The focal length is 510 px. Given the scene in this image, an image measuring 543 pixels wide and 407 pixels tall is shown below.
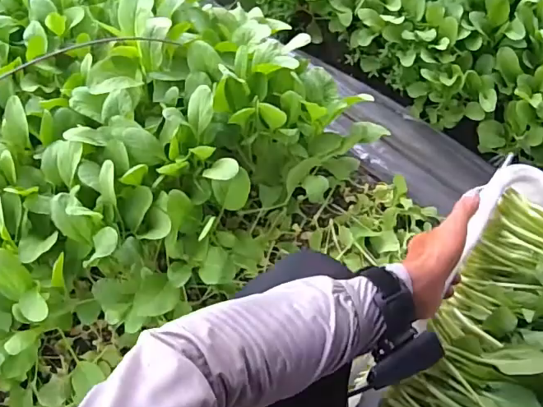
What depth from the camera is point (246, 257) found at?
33.18 inches

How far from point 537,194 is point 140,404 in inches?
23.47

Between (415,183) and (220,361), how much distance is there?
89.9 cm

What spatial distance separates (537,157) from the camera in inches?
40.96

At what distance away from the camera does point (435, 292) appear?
46.2 cm

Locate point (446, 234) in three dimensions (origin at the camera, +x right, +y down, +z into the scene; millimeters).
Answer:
(175, 33, 482)

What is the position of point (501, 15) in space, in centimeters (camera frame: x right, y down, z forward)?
(53.2, -41.9, 101.0)

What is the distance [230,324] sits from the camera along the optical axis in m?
0.384

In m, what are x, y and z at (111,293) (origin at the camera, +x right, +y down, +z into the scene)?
(-0.239, 0.139, 0.727)

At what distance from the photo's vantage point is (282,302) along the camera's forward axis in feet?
1.347

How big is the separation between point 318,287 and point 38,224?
1.543ft

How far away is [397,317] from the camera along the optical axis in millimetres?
433

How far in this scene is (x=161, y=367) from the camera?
1.093 feet

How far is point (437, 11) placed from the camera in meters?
1.032

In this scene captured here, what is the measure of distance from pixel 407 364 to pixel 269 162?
0.497 meters

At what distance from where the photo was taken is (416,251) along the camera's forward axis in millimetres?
485
